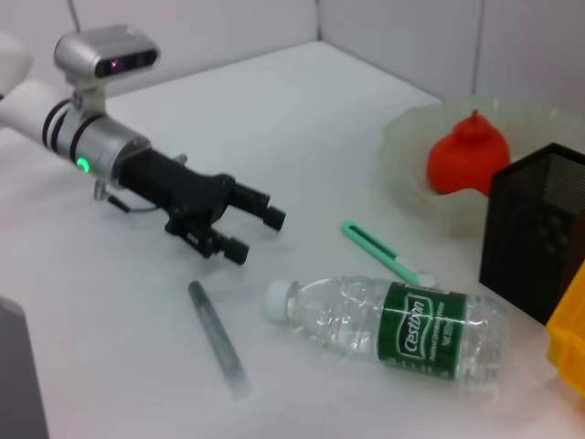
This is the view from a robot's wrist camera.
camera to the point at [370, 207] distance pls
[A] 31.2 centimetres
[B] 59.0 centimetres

B

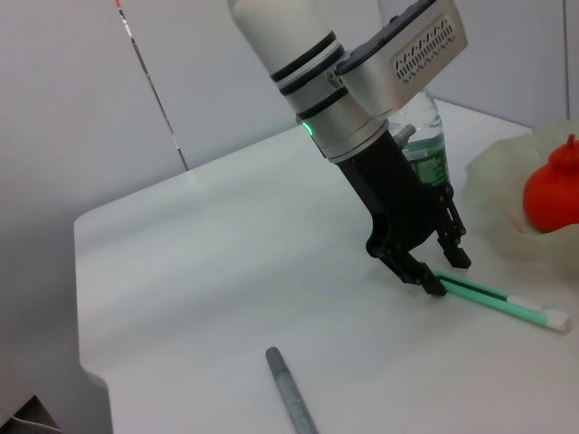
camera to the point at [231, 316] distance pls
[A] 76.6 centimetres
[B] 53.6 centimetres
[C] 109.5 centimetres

B

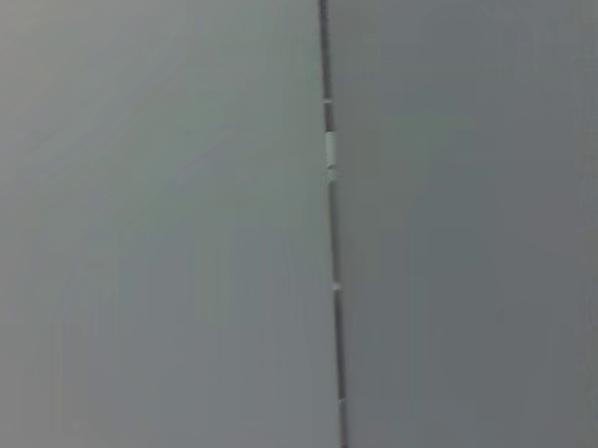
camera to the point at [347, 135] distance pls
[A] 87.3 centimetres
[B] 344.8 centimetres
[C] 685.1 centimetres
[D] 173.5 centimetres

A

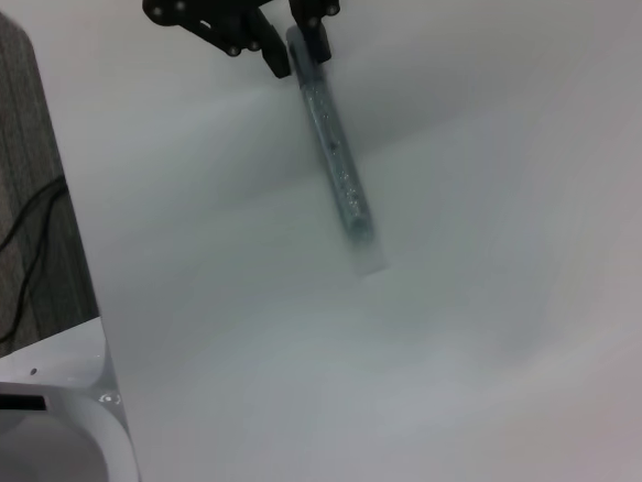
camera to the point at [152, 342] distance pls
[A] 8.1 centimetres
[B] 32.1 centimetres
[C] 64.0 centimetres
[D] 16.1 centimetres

B

